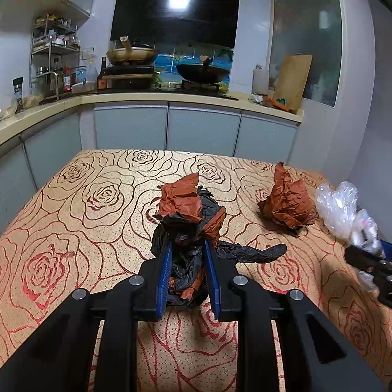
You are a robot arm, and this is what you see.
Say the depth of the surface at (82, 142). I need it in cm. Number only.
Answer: 79.5
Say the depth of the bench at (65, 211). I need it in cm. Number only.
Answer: 21.3
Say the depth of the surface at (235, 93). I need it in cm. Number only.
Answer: 125.9
